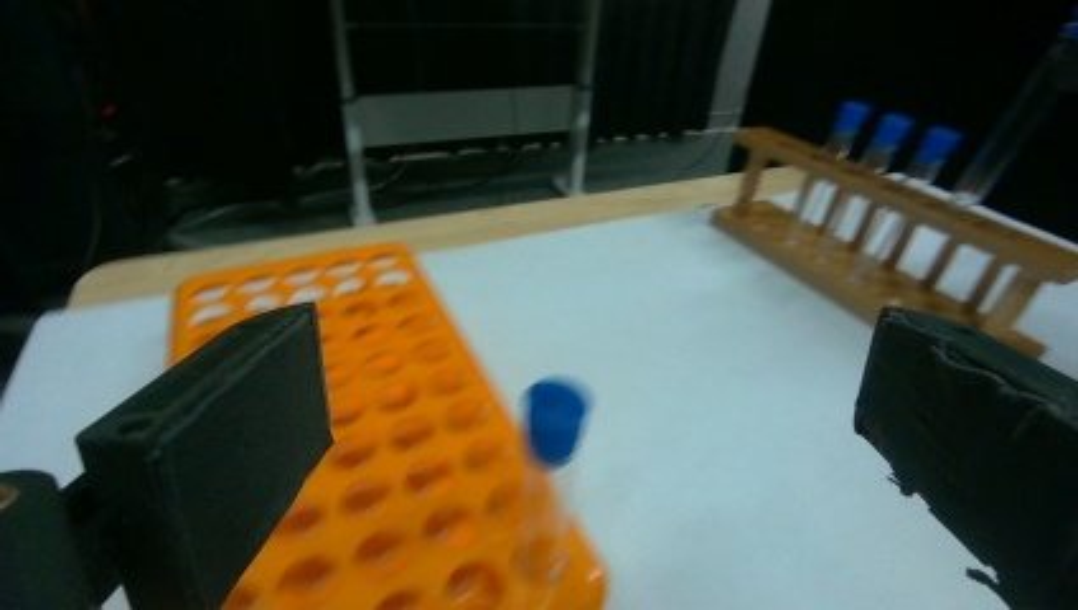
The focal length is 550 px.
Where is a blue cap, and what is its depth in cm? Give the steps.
Pixel: (555, 397)
Endpoints: (556, 379), (556, 466)
Apparent size = 466 - 379 = 87 px
True size: about 2.3 cm
Distance from the camera = focal length * true size / apparent size = 550 * 2.3 / 87 = 14.5 cm
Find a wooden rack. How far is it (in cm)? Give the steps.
Pixel: (817, 257)
Endpoints: (740, 191), (1022, 307)
Apparent size = sqrt((1022 - 740)^2 + (307 - 191)^2) = 305 px
True size: about 21.3 cm
Distance from the camera = focal length * true size / apparent size = 550 * 21.3 / 305 = 38.4 cm
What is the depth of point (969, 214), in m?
0.334
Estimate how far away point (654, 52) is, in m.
2.398
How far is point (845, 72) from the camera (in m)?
1.260
